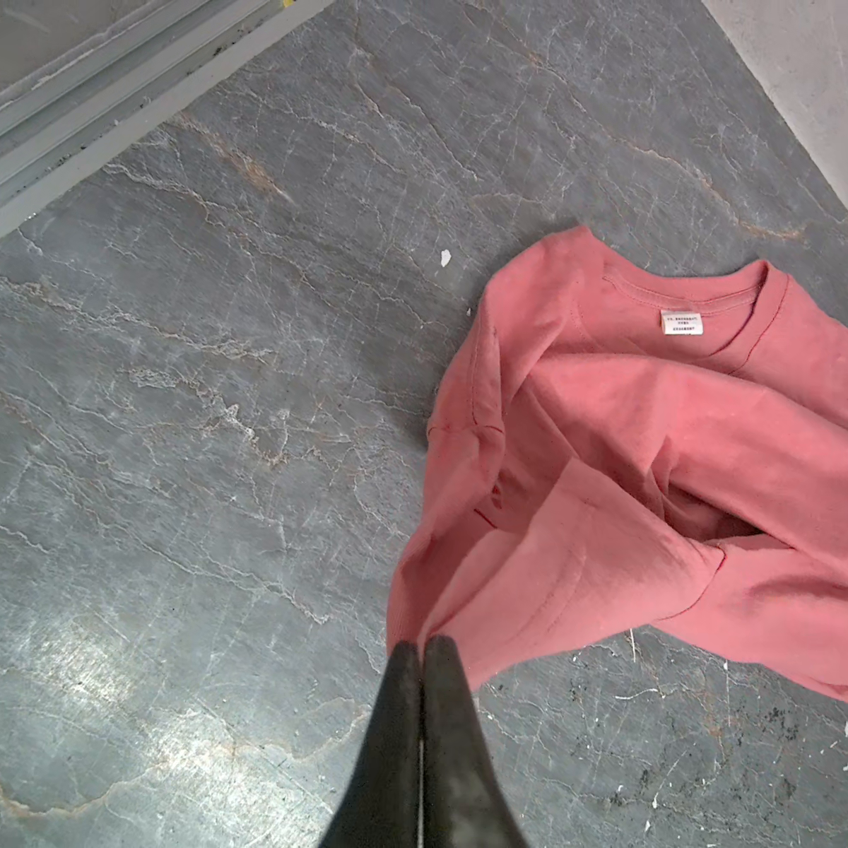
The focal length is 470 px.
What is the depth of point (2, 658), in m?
0.202
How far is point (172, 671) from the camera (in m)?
0.221
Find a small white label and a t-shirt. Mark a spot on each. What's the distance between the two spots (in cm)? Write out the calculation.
Small white label: pixel (677, 322), depth ≈ 32.5 cm
T-shirt: pixel (729, 484), depth ≈ 30.5 cm
Gap across the image ≈ 10.3 cm
Depth gap = 32.5 - 30.5 = 2.0 cm
Total distance = sqrt(gap across the image^2 + depth gap^2) = sqrt(10.3^2 + 2.0^2) = 10.5 cm
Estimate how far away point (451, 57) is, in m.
0.308
